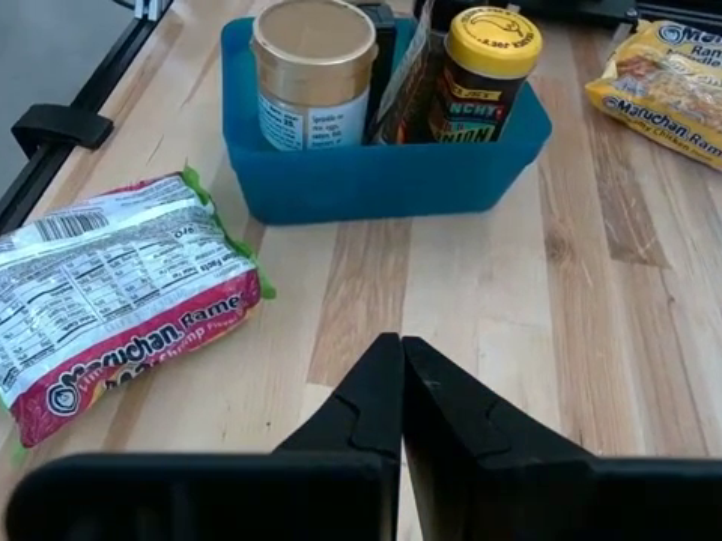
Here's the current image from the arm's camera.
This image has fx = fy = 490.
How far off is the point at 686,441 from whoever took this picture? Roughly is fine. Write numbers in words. ten inches
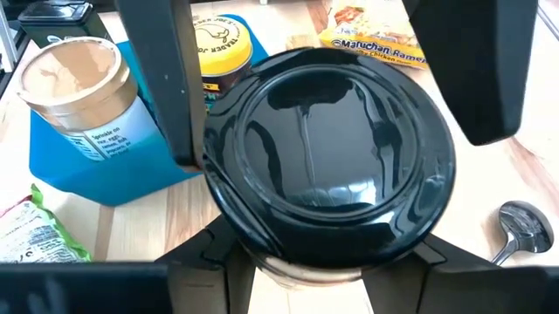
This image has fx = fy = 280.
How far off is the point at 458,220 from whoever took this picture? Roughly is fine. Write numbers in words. nine inches
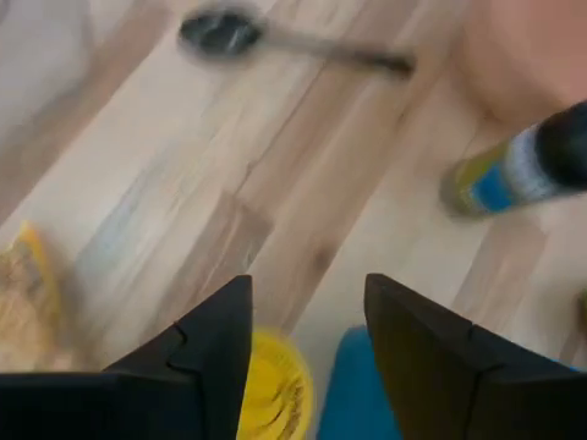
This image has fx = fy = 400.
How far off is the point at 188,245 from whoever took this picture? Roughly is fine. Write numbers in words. ten inches
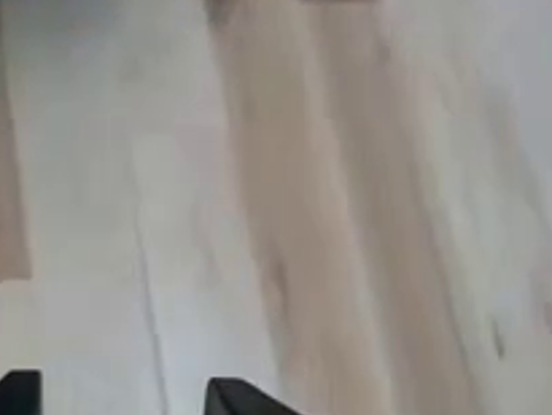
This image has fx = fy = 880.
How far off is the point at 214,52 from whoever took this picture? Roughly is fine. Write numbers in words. fifteen inches
